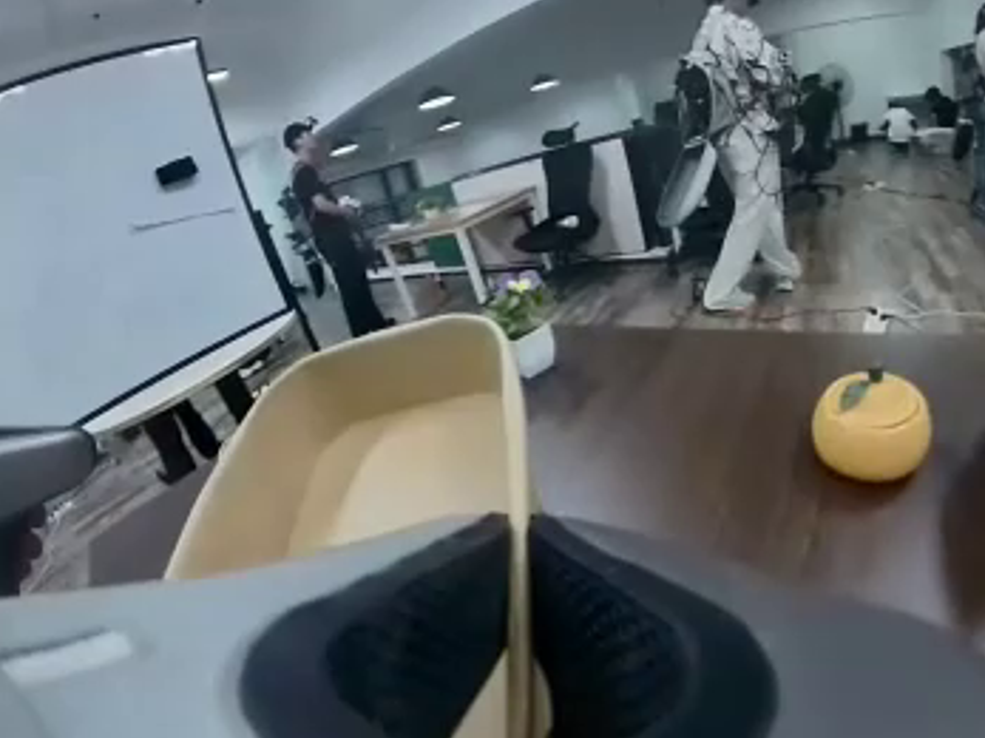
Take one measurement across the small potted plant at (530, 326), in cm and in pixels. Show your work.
Physical size ~ 13.9 cm
Edge pixels: (506, 281), (552, 365)
Size in the image = sqrt((552 - 506)**2 + (365 - 281)**2) = 96 px
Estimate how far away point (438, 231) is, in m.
2.847
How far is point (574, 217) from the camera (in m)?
3.065
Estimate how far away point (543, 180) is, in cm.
337.3
